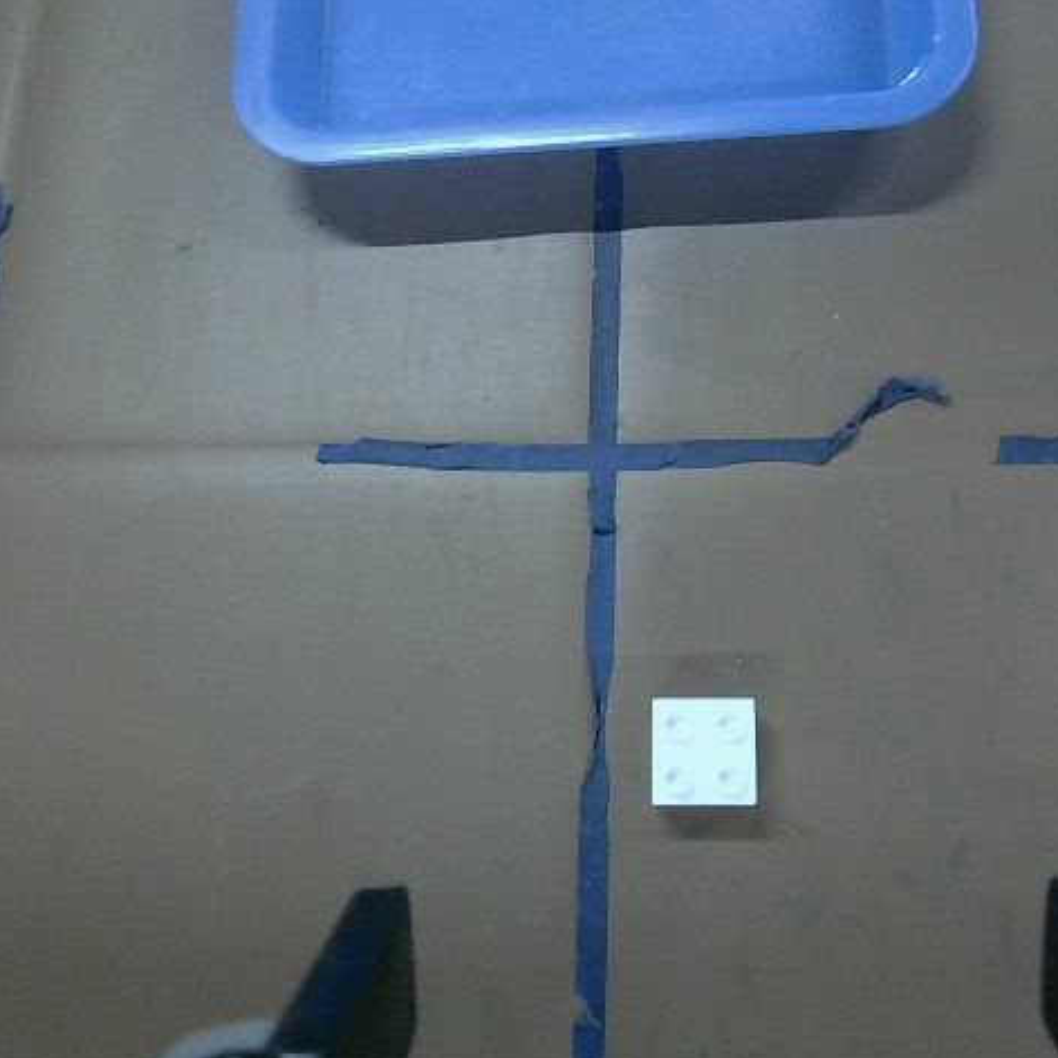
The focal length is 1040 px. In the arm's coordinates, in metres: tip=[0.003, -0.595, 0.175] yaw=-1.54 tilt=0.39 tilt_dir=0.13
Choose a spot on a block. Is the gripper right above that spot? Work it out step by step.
Block: pixel (702, 736)
Where the gripper would land: (712, 869)
Error right in the image ~ -0.002 m
Error up in the image ~ 0.039 m
Image right, in the arm's axes = (cos(yaw), sin(yaw)) = (cos(-1.54), sin(-1.54)) = (0.031, -1.000)
Image up, in the arm's axes = (-sin(yaw), cos(yaw)) = (1.000, 0.031)
Move = error right * image right + error up * image up = -0.002 * (0.031, -1.000) + 0.039 * (1.000, 0.031) = (0.039, 0.003) m
Target = tip + move = (0.003, -0.595) + (0.039, 0.003) = (0.042, -0.592) m
Distance to move = sqrt(0.039**2 + 0.003**2) = 0.039 m
Lined up (within 0.02 m)? 0.039 >= 0.02, so no
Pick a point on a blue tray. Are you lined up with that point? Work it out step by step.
Blue tray: pixel (344, 79)
Where the gripper would land: (712, 869)
Error right in the image ~ -0.132 m
Error up in the image ~ 0.294 m
Image right, in the arm's axes = (cos(yaw), sin(yaw)) = (cos(-1.54), sin(-1.54)) = (0.031, -1.000)
Image up, in the arm's axes = (-sin(yaw), cos(yaw)) = (1.000, 0.031)
Move = error right * image right + error up * image up = -0.132 * (0.031, -1.000) + 0.294 * (1.000, 0.031) = (0.290, 0.141) m
Target = tip + move = (0.003, -0.595) + (0.290, 0.141) = (0.293, -0.454) m
Distance to move = sqrt(0.290**2 + 0.141**2) = 0.322 m
Lined up (within 0.02 m)? 0.322 >= 0.02, so no
